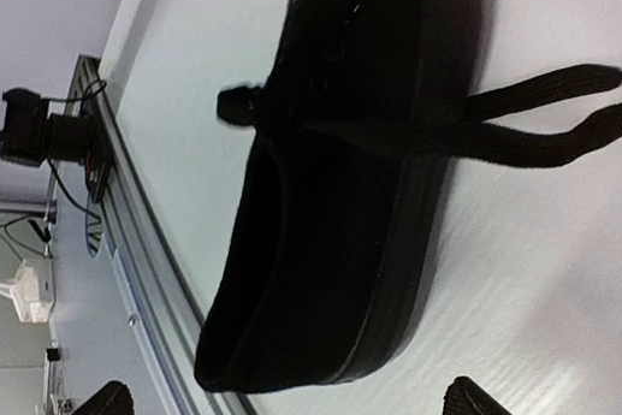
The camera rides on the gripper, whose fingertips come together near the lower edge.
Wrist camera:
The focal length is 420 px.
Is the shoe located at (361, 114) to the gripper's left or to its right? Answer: right
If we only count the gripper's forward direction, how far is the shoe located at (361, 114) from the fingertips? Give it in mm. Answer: ~73 mm
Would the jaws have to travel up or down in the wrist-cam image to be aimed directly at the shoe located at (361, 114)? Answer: up
